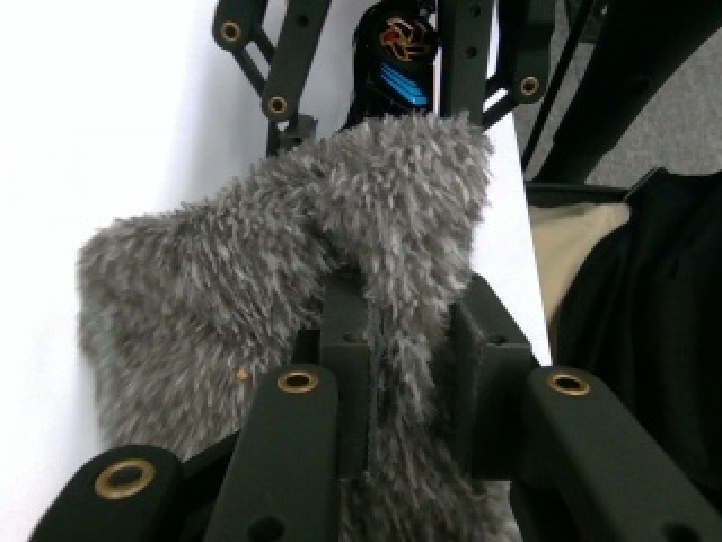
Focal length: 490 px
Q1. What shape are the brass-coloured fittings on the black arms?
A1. Round, like small rings

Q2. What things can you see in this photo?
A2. A grey fuzzy item, black gripper parts with brass-coloured rings, a white table, a black device with blue and orange markings, and some dark and beige fabric.

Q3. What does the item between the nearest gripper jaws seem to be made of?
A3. It seems to be made of a soft, shaggy fabric like faux fur.

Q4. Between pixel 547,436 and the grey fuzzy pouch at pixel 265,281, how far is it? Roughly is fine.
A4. About 6 centimeters.

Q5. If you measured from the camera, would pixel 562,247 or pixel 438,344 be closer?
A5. That would be pixel 438,344.

